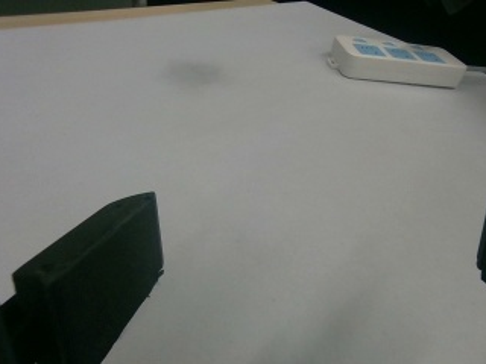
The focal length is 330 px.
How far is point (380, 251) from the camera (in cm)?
19.9
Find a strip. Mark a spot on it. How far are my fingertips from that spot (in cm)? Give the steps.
Where the fingertips would meet: at (318, 201), depth ≈ 11.2 cm
Strip: at (398, 62), depth ≈ 39.2 cm
Forward = object depth - fingertip depth = 39.2 - 11.2 = 28.0 cm
Right of the fingertips ≈ 12.3 cm
Down from the fingertips ≈ -14.9 cm
Distance = sqrt(forward^2 + right^2 + down^2) = sqrt(28.0^2 + 12.3^2 + (-14.9)^2) = 34.0 cm
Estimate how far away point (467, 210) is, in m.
0.246
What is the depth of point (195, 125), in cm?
26.4
